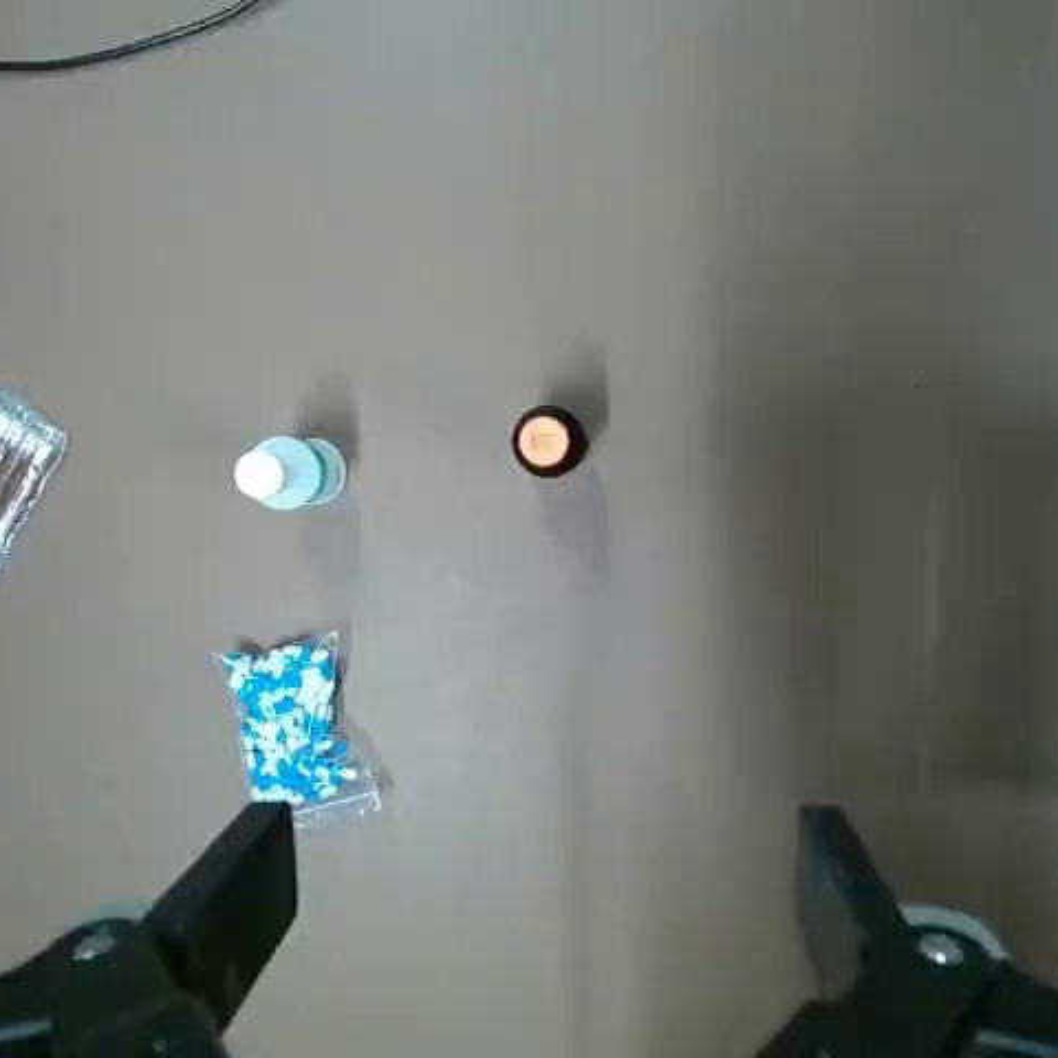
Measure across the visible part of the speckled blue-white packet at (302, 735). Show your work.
Real size ≈ 13.6 cm
Opposite edges: (279, 646), (324, 821)
Apparent size = sqrt((324 - 279)^2 + (821 - 646)^2) = 181 px
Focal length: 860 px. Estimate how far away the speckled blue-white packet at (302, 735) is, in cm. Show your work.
Depth = focal length * real size / apparent size = 860 * 13.6 / 181 = 64.6 cm
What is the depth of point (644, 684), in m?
0.614
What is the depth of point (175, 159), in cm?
58.6
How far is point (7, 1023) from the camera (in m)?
0.092
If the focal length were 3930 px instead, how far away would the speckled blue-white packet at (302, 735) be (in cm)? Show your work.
Depth = focal length * real size / apparent size = 3930 * 13.6 / 181 = 295.3 cm
